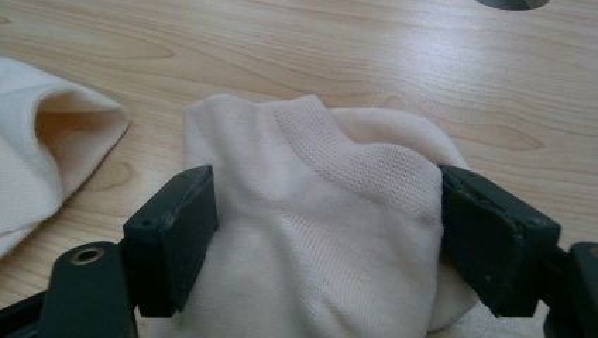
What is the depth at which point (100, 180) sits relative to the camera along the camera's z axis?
11.7 cm

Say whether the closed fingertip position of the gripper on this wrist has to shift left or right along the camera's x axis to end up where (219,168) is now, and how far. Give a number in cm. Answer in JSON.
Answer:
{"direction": "left", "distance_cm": 3.4}

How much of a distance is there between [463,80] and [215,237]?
122 mm

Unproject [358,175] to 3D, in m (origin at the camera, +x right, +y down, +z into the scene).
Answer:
(0.017, 0.002, 0.087)

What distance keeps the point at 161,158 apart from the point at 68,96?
37mm

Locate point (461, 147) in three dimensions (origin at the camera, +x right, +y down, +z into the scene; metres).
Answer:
(0.064, -0.008, 0.119)

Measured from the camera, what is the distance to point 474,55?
141mm

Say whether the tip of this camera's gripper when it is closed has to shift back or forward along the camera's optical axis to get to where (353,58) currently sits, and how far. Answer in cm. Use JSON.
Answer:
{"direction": "forward", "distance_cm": 3.1}

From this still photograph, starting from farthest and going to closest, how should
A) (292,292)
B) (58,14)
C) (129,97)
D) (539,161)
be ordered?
(58,14) > (129,97) > (539,161) > (292,292)

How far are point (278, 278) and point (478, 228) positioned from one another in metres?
0.05

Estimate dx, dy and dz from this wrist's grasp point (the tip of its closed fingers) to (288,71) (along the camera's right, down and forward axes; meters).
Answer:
(-0.013, -0.051, 0.028)

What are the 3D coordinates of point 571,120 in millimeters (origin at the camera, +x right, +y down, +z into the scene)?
(110, -19, 123)

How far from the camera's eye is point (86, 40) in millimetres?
156

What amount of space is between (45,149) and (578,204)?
0.18 m

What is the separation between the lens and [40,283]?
3.92 inches

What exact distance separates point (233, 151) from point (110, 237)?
0.182 ft

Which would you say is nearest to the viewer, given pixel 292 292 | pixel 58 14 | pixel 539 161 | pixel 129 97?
pixel 292 292

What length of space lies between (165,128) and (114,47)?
0.06 meters

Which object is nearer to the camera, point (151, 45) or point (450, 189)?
point (450, 189)

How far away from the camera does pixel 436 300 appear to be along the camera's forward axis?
79 mm

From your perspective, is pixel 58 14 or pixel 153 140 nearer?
pixel 153 140

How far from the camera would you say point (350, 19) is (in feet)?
0.51

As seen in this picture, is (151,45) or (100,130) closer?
(100,130)

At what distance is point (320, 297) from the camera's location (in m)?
0.07

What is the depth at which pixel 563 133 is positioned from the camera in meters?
0.12

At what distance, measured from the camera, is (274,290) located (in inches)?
3.10

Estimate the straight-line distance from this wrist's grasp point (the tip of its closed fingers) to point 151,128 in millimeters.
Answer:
76
